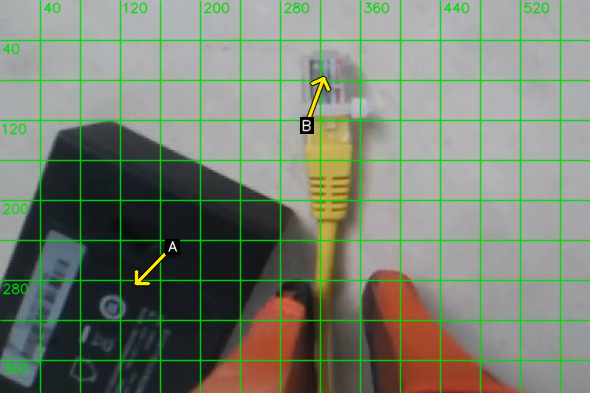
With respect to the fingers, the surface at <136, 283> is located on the left.
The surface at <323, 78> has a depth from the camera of 12 centimeters.
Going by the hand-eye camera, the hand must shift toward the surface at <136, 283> up.
